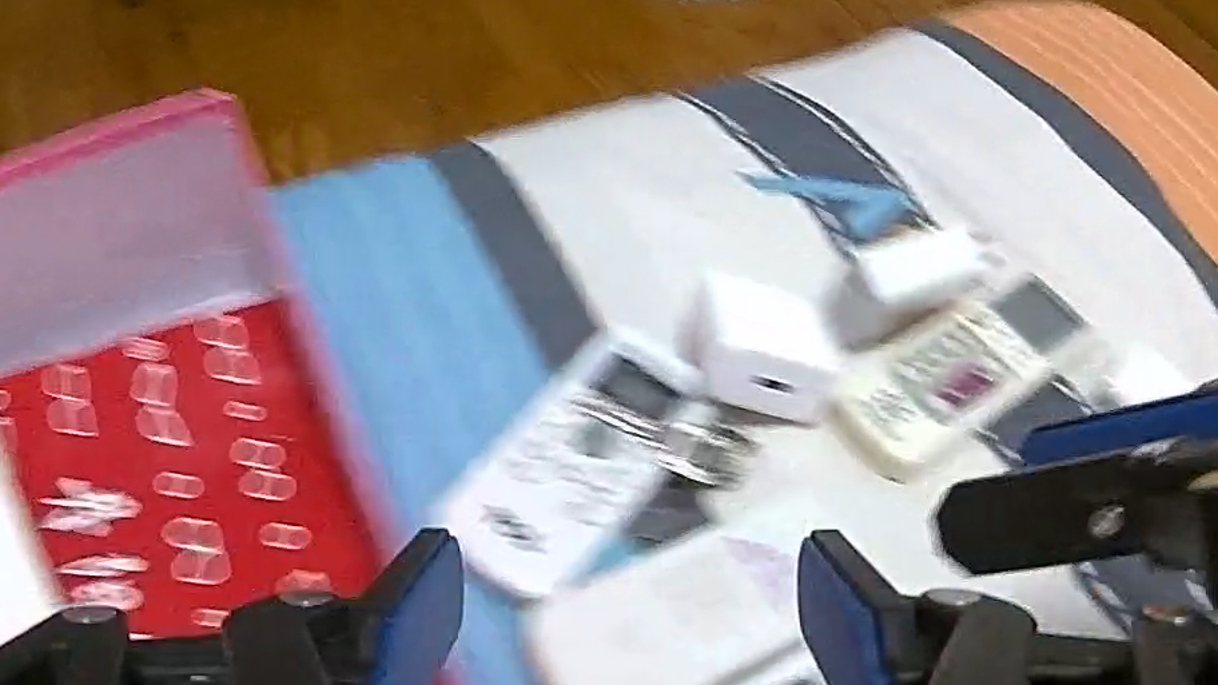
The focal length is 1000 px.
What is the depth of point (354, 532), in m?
0.337
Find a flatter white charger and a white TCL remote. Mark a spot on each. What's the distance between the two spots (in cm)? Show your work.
Flatter white charger: pixel (759, 346), depth: about 37.8 cm
White TCL remote: pixel (574, 466), depth: about 36.7 cm
Gap across the image: about 8.2 cm
Depth gap = 37.8 - 36.7 = 1.1 cm
Total distance = sqrt(gap across the image^2 + depth gap^2) = sqrt(8.2^2 + 1.1^2) = 8.3 cm
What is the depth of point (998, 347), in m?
0.419
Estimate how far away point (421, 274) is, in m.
0.445
